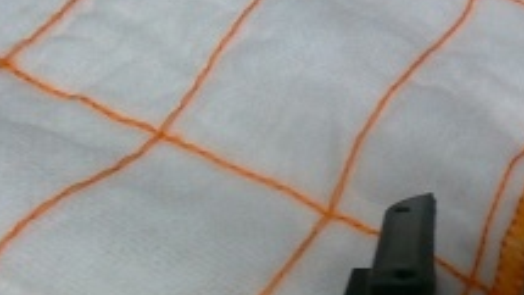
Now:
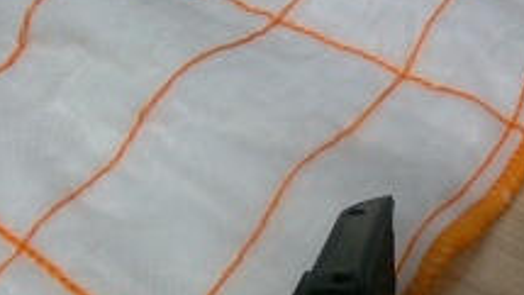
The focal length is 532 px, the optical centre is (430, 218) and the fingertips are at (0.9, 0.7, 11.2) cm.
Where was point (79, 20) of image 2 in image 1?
out of view
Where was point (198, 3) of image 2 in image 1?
[48, 117]
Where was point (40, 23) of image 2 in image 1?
out of view
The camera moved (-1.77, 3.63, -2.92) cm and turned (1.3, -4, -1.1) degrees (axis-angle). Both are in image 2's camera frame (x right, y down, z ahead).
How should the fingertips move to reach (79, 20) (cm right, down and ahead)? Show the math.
Same point in image 1: out of view, so can't triangulate
Depth ~ 16.0 cm
Right of the camera ~ -10.7 cm
Down from the camera ~ -6.0 cm
From the fingertips = (right, down, depth) - fingertips = (-10.7, -6.0, 16.0) - (0.9, 0.7, 11.2) = (-11.6, -6.7, 4.8) cm
Between the fingers? no
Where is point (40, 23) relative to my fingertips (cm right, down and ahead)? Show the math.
Same point in image 1: out of view, so can't triangulate
Depth ~ 16.0 cm
Right of the camera ~ -11.9 cm
Down from the camera ~ -6.0 cm
From the fingertips = (right, down, depth) - fingertips = (-11.9, -6.0, 16.0) - (0.9, 0.7, 11.2) = (-12.8, -6.7, 4.8) cm
Between the fingers? no
